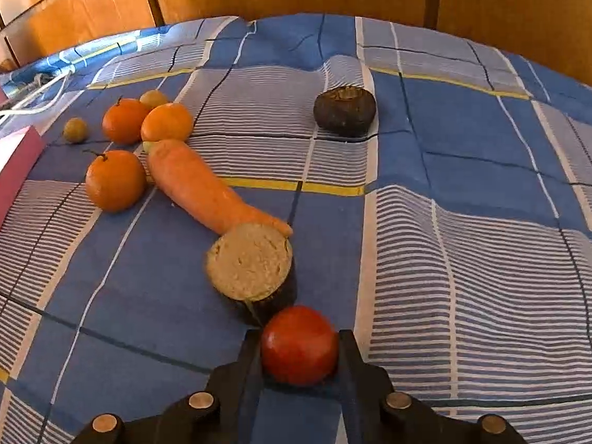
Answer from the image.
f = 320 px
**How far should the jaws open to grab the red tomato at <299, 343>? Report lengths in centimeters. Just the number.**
2.7

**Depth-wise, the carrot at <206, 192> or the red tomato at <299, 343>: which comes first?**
red tomato

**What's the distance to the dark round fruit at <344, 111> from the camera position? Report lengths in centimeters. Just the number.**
19.2

